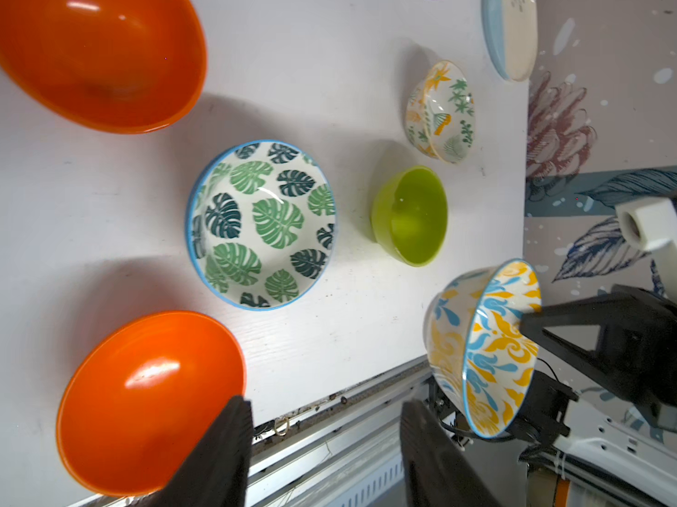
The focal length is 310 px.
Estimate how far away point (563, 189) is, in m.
0.684
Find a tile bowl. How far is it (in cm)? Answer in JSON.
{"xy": [440, 125], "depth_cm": 45.2}
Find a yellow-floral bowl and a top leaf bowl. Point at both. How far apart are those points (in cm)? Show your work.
Yellow-floral bowl: pixel (483, 358), depth ~ 26.8 cm
Top leaf bowl: pixel (259, 221), depth ~ 27.8 cm
Gap across the image ~ 22.5 cm
Depth gap = 27.8 - 26.8 = 1.0 cm
Straight-line distance = sqrt(gap across the image**2 + depth gap**2) = sqrt(22.5**2 + 1.0**2) = 22.5 cm
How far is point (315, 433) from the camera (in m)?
0.352
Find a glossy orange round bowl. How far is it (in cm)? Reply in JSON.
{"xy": [152, 386], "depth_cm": 23.4}
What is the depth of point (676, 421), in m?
0.193
